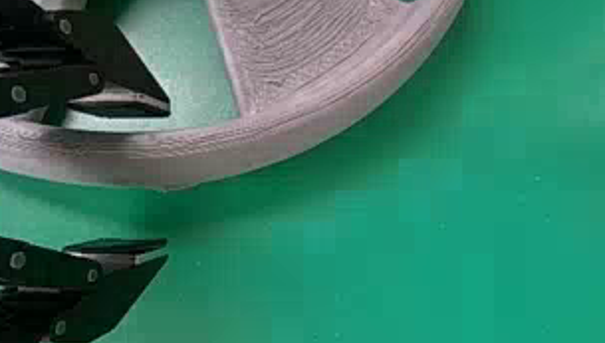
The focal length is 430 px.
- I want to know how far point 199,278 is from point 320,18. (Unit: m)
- roughly 0.14 m
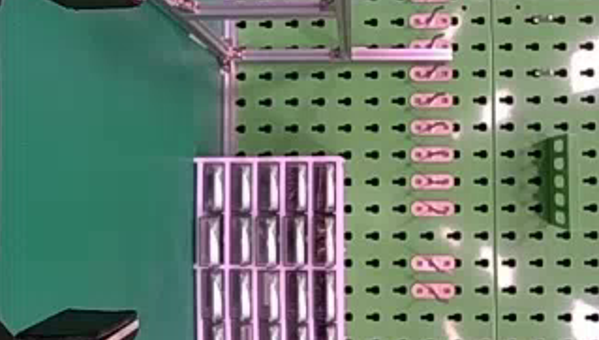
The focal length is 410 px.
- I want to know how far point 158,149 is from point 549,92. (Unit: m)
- roughly 0.67 m
